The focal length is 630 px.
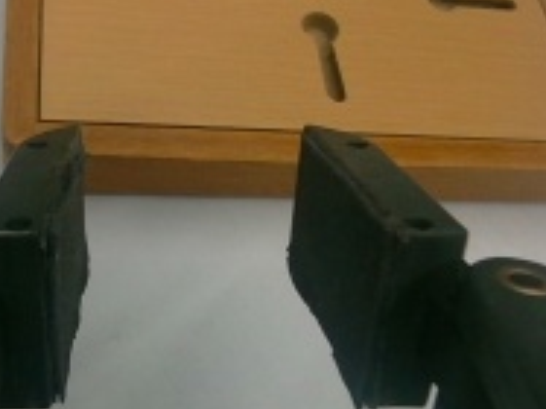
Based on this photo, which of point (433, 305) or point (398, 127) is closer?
point (433, 305)

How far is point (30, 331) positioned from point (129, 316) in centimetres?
7.0

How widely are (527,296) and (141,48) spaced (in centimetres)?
13.5

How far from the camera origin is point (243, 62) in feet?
0.624

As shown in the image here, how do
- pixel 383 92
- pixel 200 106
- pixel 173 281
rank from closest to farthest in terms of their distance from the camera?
pixel 173 281
pixel 200 106
pixel 383 92

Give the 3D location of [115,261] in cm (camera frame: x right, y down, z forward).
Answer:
(-4.0, 1.4, 15.4)

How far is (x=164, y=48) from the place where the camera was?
18.4cm

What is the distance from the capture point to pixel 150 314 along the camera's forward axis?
15.0 centimetres

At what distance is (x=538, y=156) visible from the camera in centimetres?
20.5

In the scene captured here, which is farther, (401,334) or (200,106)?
(200,106)

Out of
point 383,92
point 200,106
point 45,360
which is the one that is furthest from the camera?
point 383,92

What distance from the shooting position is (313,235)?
10.1 centimetres

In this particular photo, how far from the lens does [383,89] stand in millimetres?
201

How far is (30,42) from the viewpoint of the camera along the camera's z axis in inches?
6.71

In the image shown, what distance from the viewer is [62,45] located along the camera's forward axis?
0.173 meters

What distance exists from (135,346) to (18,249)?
76 millimetres

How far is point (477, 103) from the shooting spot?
0.209 meters

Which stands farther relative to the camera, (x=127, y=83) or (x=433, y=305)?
(x=127, y=83)

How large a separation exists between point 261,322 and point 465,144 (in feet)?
0.282

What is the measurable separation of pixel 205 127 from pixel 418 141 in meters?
0.063

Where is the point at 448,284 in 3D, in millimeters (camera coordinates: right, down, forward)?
(21, 10, 82)

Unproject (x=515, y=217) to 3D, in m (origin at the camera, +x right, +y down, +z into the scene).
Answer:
(0.068, 0.004, 0.197)
